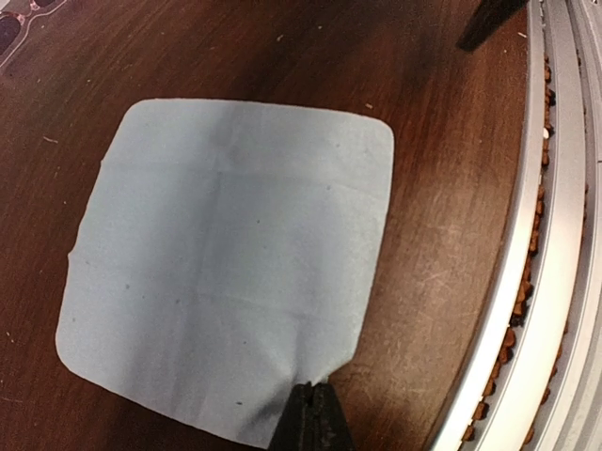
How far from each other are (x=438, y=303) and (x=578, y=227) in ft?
0.28

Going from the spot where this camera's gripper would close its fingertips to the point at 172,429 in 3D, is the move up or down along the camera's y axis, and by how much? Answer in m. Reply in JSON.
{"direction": "down", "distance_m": 0.022}

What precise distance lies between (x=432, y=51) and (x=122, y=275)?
18.7 centimetres

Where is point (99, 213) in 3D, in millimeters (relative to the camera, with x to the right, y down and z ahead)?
(-97, -10, 124)

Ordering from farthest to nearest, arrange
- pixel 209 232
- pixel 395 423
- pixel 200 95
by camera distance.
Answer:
pixel 200 95 → pixel 209 232 → pixel 395 423

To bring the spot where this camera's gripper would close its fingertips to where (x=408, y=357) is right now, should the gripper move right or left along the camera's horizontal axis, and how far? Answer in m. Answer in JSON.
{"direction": "right", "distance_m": 0.034}

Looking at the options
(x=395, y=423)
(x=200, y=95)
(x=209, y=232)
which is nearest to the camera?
(x=395, y=423)

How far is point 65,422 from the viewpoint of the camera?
0.319ft

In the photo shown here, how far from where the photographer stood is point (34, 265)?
0.392ft

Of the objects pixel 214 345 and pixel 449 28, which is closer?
pixel 214 345

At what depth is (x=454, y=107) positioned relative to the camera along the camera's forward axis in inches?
5.14

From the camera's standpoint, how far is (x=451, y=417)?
0.310ft

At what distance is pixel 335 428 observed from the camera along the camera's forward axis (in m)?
0.07

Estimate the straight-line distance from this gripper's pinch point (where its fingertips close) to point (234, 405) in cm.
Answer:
3.0

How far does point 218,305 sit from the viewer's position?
0.11 meters

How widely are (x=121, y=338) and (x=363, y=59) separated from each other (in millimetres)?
169

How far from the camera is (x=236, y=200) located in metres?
0.12

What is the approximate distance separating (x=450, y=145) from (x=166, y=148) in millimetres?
127

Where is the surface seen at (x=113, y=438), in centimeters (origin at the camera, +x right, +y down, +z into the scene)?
(-8.2, 8.5, 9.6)

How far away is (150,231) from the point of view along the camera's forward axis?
0.395ft

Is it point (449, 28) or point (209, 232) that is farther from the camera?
point (449, 28)

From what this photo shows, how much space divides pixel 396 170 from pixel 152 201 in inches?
4.05

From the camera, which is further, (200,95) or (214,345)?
(200,95)

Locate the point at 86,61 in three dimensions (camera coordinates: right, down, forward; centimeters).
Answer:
(-15.6, -12.1, 16.0)

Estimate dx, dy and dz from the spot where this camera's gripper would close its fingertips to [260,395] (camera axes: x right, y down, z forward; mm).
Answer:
(-18, 3, 7)

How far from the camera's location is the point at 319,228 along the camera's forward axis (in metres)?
0.12

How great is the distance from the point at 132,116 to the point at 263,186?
0.287 ft
